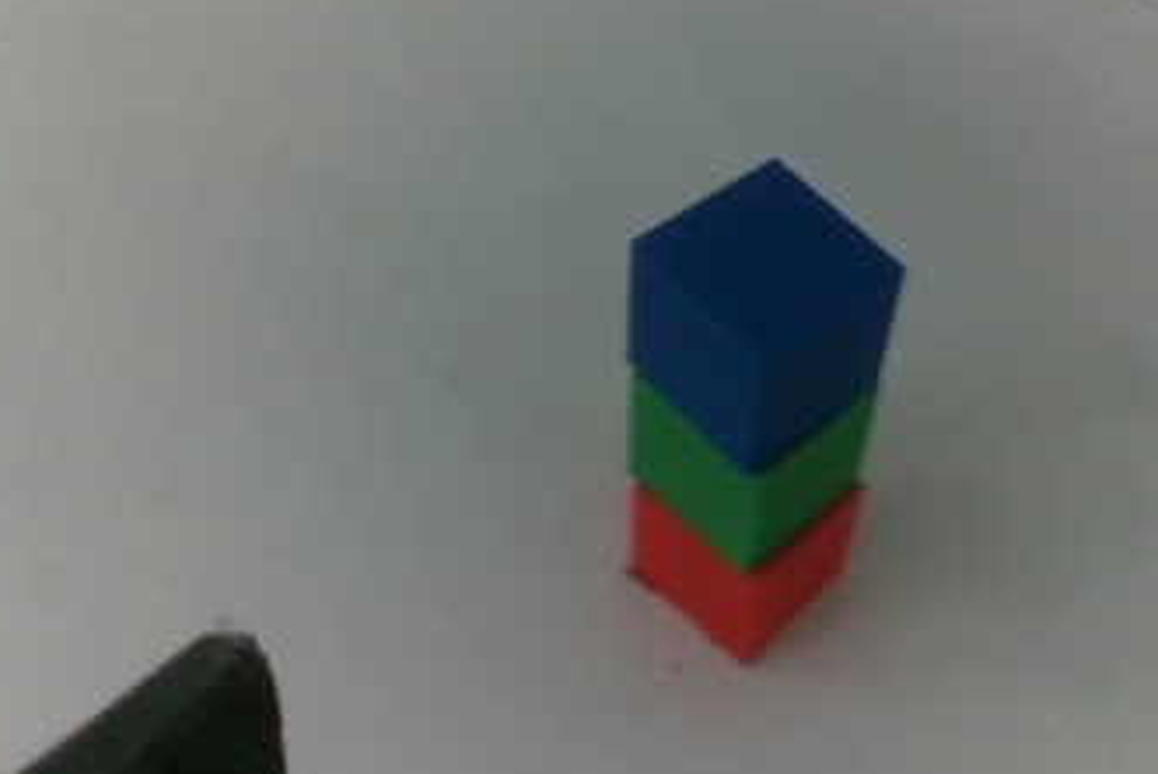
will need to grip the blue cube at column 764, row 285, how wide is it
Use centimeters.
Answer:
7.0 centimeters
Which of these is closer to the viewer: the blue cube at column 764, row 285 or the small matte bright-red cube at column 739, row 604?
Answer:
the blue cube
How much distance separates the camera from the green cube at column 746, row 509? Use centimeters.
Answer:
43.0 centimeters
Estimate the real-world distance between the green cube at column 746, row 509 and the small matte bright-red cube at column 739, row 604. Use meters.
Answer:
0.052 meters
